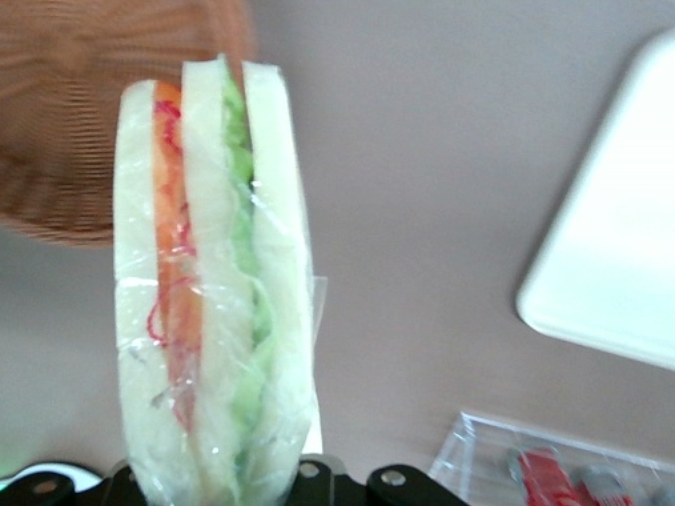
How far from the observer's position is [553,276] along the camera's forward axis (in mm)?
467

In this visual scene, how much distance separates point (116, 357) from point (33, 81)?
10.99 inches

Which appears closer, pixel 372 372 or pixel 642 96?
pixel 642 96

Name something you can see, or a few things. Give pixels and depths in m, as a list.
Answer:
- sandwich (212, 317): 0.098 m

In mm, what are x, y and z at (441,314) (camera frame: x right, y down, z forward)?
(97, 58, 493)

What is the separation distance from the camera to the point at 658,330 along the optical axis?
490 mm

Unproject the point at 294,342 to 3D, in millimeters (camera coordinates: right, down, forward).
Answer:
(-8, 18, 101)

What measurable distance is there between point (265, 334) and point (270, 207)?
2.5 centimetres

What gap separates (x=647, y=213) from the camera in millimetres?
442

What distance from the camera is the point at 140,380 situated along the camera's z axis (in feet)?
0.32

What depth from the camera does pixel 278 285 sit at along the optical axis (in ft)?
0.33

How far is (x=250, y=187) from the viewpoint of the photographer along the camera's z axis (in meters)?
0.11

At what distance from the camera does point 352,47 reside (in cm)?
39.6

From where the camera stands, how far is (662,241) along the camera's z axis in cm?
45.2

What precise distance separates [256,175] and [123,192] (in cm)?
2.7

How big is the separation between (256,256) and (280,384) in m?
0.03

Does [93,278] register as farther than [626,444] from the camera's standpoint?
No

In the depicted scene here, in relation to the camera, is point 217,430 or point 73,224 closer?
point 217,430
